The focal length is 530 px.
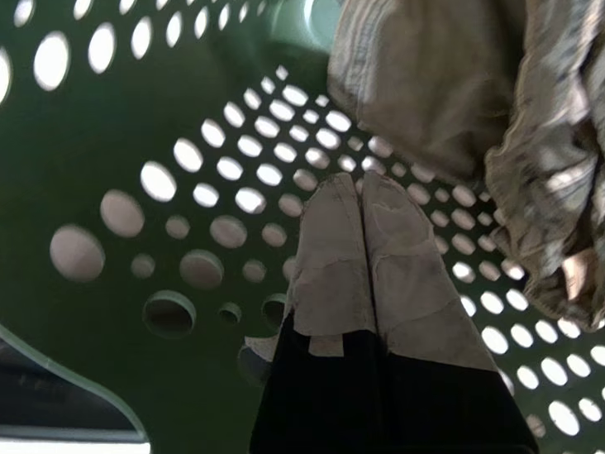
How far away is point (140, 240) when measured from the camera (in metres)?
0.222

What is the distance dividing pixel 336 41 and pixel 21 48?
25.4cm

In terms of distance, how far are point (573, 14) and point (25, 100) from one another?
251 millimetres

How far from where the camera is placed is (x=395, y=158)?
0.396 m

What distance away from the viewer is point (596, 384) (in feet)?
0.965

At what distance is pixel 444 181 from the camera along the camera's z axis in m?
0.392

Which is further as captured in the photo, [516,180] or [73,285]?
[516,180]

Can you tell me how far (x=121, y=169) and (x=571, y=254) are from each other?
0.871ft

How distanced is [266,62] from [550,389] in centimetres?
27.4

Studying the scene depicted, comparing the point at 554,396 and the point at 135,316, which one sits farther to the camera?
the point at 554,396

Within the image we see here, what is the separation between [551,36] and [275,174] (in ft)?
0.534

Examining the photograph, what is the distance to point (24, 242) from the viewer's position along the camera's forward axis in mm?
186

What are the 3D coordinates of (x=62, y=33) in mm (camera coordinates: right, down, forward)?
(-89, -72, 198)

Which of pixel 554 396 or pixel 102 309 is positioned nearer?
pixel 102 309

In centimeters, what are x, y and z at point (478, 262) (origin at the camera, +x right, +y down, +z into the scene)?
(11.3, 2.3, 34.3)

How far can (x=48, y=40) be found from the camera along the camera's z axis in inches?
7.59

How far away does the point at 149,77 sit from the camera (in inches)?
10.26

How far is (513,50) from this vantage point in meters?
0.317

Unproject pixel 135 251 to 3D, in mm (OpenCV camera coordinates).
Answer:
(-68, 10, 218)

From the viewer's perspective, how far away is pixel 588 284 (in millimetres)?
325

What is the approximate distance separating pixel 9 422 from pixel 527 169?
13.64 inches
